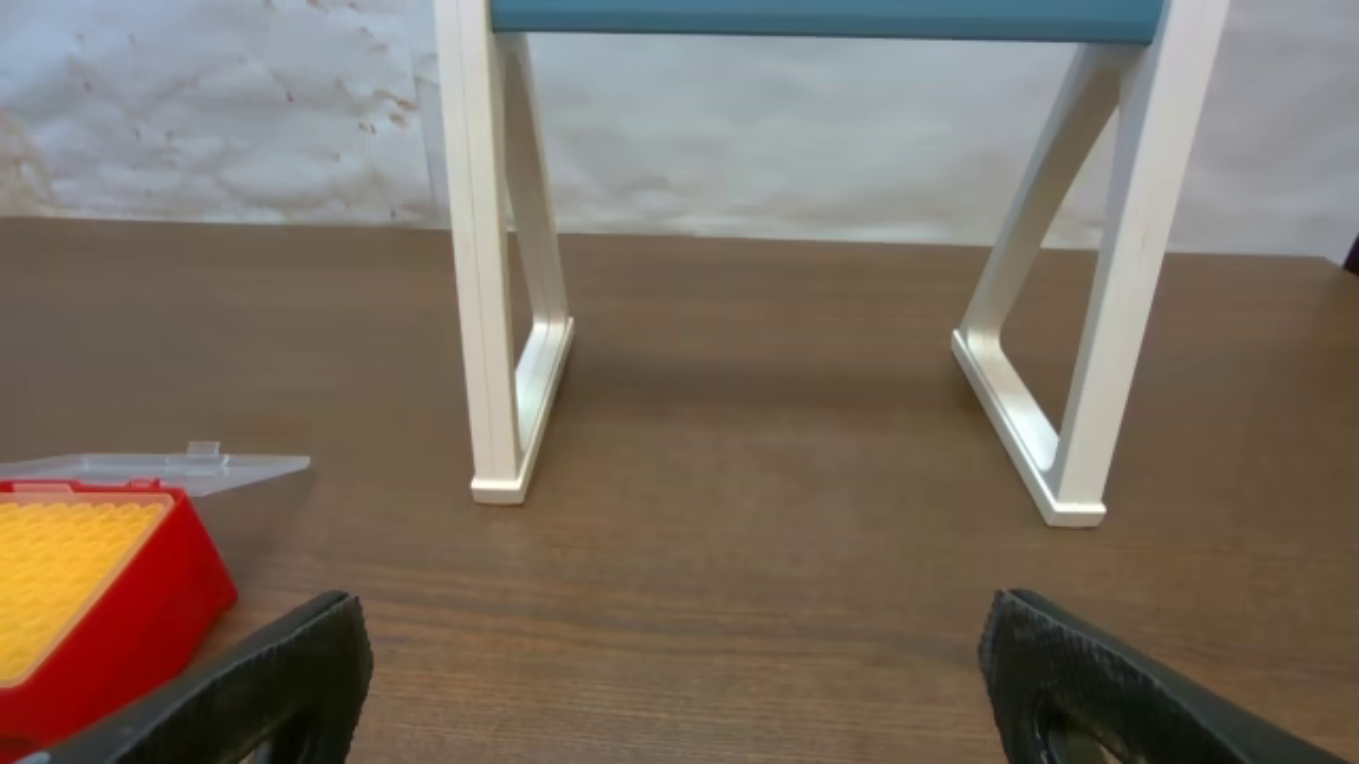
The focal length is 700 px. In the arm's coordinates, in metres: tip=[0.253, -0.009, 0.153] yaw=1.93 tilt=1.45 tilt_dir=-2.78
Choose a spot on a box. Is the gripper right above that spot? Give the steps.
Box: pixel (88, 574)
Spot straight below the gripper: below the image
Gap right in the image ≈ -0.204 m
Gap up in the image ≈ 0.089 m
Image right, in the arm's axes = (cos(yaw), sin(yaw)) = (cos(1.93), sin(1.93)) = (-0.352, 0.936)
Image up, in the arm's axes = (-sin(yaw), cos(yaw)) = (-0.936, -0.352)
Move = gap right × image right + gap up × image up = -0.204 × (-0.352, 0.936) + 0.089 × (-0.936, -0.352) = (-0.011, -0.222) m
Target = tip + move = (0.253, -0.009) + (-0.011, -0.222) = (0.242, -0.231) m
Length of the move = √((-0.011)² + (-0.222)²) = 0.222 m
Lined up (within 0.02 m)? 0.222 ≥ 0.02, so no
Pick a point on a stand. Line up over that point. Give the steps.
Stand: pixel (487, 319)
Spot straight below the gripper: below the image
Gap right in the image ≈ -0.088 m
Gap up in the image ≈ 0.207 m
Image right, in the arm's axes = (cos(yaw), sin(yaw)) = (cos(1.93), sin(1.93)) = (-0.352, 0.936)
Image up, in the arm's axes = (-sin(yaw), cos(yaw)) = (-0.936, -0.352)
Move = gap right × image right + gap up × image up = -0.088 × (-0.352, 0.936) + 0.207 × (-0.936, -0.352) = (-0.163, -0.155) m
Target = tip + move = (0.253, -0.009) + (-0.163, -0.155) = (0.090, -0.164) m
Length of the move = √((-0.163)² + (-0.155)²) = 0.225 m
Lined up to begin with (within 0.02 m)? 0.225 ≥ 0.02, so no
